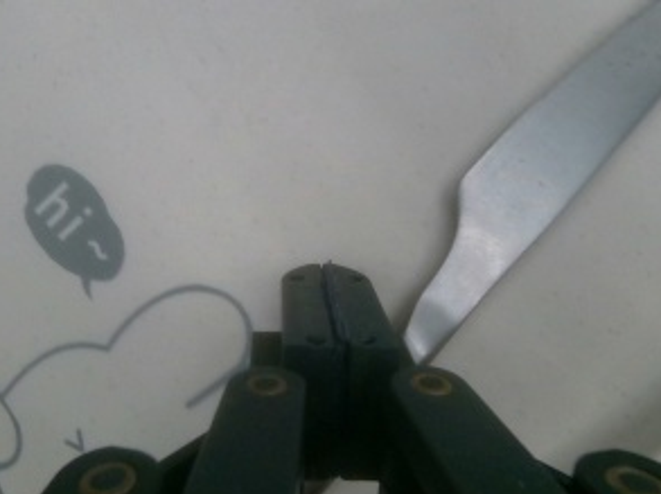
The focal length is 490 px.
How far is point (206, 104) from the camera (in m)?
0.120
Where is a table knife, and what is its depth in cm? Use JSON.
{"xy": [569, 147], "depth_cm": 11.4}
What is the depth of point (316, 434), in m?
0.076
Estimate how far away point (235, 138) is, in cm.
11.9
